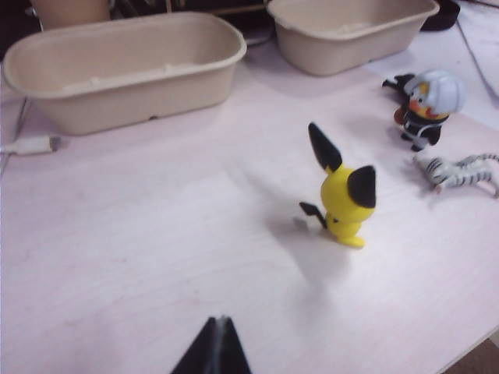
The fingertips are 87mm off the table.
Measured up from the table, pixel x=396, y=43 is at 17mm.
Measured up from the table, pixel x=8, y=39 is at 27mm.
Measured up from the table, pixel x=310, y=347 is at 0mm.
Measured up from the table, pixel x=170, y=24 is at 43mm.
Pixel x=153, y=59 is 16mm above the table.
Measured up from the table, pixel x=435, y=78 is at 59mm.
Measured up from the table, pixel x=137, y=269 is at 0mm.
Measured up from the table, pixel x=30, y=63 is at 38mm.
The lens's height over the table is 182mm.
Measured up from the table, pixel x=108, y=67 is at 17mm.
